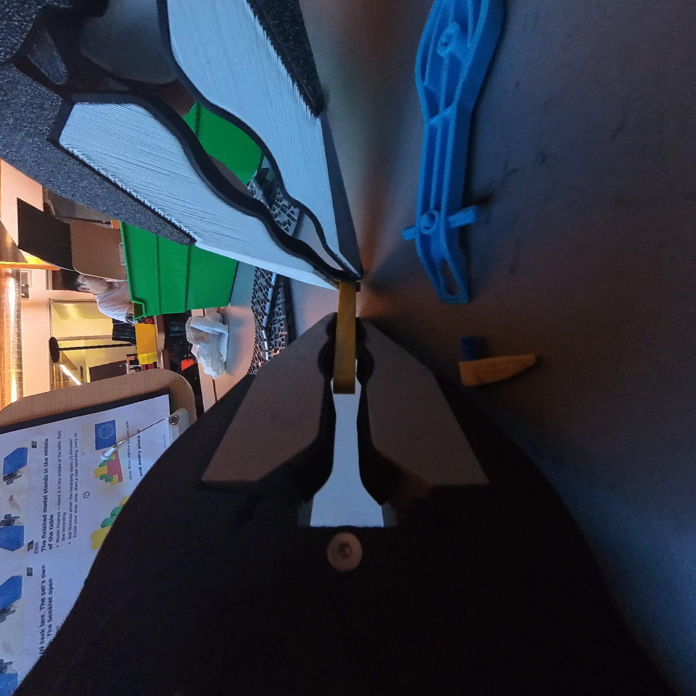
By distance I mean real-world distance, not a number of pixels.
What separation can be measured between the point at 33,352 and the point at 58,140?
6.938 m

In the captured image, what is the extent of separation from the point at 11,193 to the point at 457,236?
7.635 meters

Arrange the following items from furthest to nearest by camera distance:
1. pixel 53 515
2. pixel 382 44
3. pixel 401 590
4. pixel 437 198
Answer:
pixel 53 515, pixel 382 44, pixel 437 198, pixel 401 590

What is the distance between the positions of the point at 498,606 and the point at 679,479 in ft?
0.176

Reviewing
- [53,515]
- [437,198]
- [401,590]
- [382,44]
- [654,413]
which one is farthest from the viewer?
[53,515]

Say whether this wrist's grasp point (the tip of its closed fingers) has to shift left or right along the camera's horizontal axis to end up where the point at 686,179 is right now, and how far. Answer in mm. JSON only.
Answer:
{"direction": "right", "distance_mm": 69}

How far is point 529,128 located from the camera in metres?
0.082

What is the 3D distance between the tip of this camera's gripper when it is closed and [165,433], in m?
0.320

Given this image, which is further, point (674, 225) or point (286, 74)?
point (286, 74)

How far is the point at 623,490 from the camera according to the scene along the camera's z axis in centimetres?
7.1

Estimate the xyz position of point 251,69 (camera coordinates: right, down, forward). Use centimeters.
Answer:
(-2.6, -7.6, 7.9)

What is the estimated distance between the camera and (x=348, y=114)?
14.7cm

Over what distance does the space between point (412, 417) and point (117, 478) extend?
41.1 centimetres

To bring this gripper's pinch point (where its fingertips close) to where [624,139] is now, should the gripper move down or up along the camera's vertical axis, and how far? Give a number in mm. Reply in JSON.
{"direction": "up", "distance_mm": 32}

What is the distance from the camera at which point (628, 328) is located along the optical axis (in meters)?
0.068

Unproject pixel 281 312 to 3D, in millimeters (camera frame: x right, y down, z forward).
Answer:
(-50, -26, 217)

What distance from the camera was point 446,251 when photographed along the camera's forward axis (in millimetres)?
91

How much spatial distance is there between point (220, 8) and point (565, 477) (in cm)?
15.0

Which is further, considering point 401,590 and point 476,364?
point 476,364

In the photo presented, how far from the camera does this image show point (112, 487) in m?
0.339

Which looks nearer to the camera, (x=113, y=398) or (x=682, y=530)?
(x=682, y=530)

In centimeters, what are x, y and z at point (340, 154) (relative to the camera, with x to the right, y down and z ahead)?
(-0.4, -10.3, 15.5)

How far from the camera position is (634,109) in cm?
6.4

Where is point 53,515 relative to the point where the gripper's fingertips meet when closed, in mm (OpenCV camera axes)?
(-329, 202, 175)

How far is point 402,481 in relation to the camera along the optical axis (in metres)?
0.067

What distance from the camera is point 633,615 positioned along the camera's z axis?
0.234ft

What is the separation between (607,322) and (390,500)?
6.9 centimetres
